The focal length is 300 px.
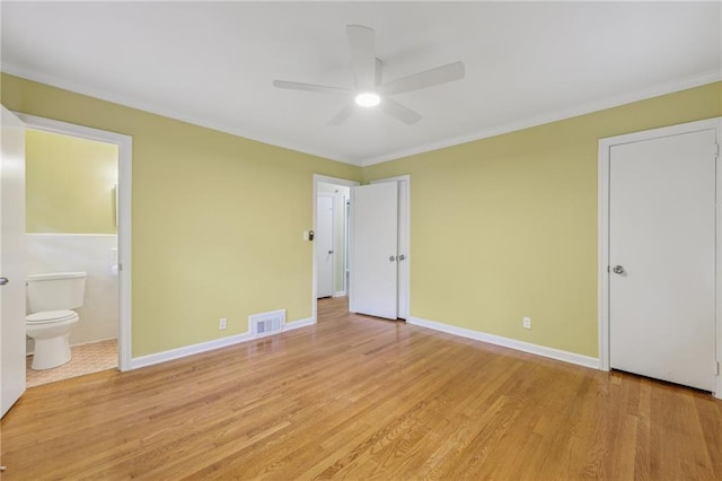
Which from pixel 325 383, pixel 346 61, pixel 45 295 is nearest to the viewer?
pixel 346 61

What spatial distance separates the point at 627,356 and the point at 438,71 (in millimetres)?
2897

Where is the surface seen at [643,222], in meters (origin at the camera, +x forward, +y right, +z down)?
(2.57, 2.40, -0.15)

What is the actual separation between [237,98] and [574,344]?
392 cm

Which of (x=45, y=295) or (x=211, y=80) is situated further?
(x=45, y=295)

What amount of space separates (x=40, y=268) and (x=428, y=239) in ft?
14.4

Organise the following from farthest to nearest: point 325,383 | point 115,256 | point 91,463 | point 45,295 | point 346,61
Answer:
point 115,256 → point 45,295 → point 325,383 → point 346,61 → point 91,463

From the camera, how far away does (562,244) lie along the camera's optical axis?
2994 millimetres

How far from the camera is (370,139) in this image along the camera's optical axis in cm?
384

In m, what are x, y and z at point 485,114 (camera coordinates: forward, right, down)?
(3.05, 1.26, -1.27)

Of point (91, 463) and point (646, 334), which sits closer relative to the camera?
point (91, 463)

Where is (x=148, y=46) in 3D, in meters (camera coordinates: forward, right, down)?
(1.99, -1.40, -1.28)

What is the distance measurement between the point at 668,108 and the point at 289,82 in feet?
9.95

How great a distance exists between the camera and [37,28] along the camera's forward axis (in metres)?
1.83

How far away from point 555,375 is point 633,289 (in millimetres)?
1004

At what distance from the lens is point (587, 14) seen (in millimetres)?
1694

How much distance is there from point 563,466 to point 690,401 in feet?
4.86

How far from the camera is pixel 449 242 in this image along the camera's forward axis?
12.7 ft

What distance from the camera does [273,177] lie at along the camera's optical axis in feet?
12.5

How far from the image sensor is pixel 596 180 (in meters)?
2.79

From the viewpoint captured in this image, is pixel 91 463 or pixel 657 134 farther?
pixel 657 134

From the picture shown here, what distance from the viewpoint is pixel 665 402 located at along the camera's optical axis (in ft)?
7.30

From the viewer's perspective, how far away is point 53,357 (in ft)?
9.10
